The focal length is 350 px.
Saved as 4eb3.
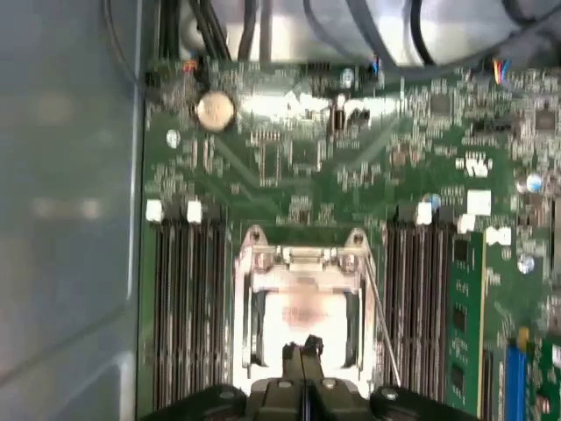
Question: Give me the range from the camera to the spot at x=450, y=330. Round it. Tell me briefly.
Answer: Somewhere near 18 cm.

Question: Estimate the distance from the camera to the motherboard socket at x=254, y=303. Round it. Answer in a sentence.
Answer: The camera is 19 cm from the motherboard socket at x=254, y=303.

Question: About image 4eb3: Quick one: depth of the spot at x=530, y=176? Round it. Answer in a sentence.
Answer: The camera is 19 cm from the spot at x=530, y=176.

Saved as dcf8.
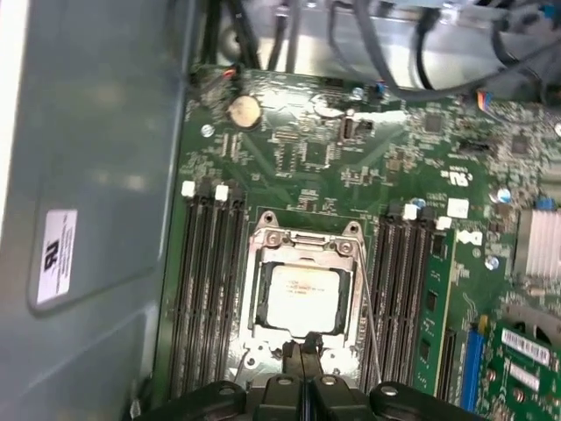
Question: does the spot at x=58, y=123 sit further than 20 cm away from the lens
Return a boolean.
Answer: False

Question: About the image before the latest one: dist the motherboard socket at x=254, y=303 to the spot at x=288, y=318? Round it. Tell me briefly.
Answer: Around 2 cm, point to point.

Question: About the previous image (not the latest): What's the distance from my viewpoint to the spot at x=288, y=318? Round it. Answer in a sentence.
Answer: It's 18 cm away.

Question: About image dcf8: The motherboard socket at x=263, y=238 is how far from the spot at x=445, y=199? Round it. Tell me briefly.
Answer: Roughly 12 cm in a straight line.

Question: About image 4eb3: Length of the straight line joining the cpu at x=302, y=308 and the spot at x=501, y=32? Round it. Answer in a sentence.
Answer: They're about 20 cm apart.

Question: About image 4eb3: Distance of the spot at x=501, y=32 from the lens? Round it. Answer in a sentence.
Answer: I'd say 20 cm.

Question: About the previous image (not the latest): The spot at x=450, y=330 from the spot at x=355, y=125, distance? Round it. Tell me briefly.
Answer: Roughly 12 cm in a straight line.

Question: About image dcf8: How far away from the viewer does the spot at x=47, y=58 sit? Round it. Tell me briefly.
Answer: Around 10 cm.

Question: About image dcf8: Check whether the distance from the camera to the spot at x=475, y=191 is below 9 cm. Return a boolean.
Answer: False

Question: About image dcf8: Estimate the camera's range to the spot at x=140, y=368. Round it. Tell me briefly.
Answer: Somewhere near 22 cm.

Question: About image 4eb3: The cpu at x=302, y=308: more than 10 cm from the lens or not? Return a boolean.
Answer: True

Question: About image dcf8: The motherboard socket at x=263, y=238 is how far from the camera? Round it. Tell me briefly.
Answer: Estimated at 22 cm.

